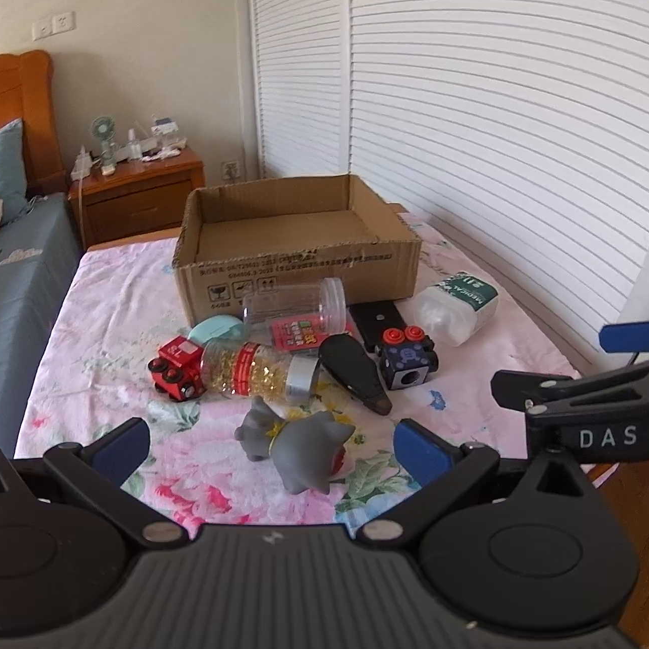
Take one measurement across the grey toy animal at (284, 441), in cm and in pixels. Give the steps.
Actual span: about 6.8 cm
Edges: (241, 424), (336, 463)
Apparent span = sqrt((336 - 241)^2 + (463 - 424)^2) = 103 px
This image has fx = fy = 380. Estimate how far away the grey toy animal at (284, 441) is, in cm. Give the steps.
Depth = focal length * actual span / apparent span = 380 * 6.8 / 103 = 25.1 cm
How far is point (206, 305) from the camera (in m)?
0.371
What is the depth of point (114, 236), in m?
1.210
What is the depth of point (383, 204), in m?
0.441
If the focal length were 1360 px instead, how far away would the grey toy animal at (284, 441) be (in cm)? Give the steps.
Depth = focal length * actual span / apparent span = 1360 * 6.8 / 103 = 89.8 cm
